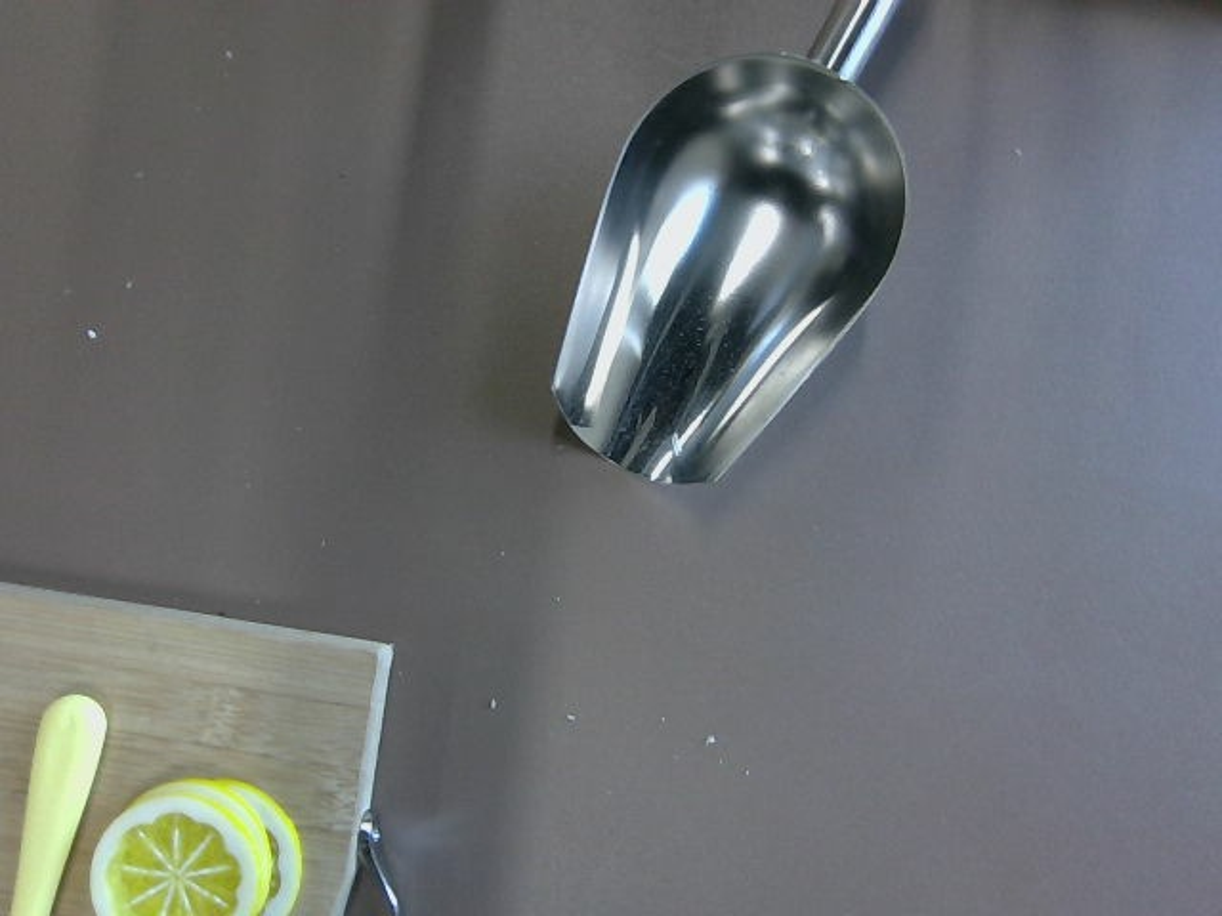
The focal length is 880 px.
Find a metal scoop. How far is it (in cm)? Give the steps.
Location: (745, 243)
Edges: (614, 179), (878, 280)
Size in pixels = √((878 - 614)² + (280 - 179)²) = 283 px
True size ≈ 9.3 cm
Depth = focal length · true size / size in pixels = 880 · 9.3 / 283 = 28.9 cm
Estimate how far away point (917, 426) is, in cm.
32.5
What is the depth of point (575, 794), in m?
0.323
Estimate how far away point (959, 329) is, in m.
0.326
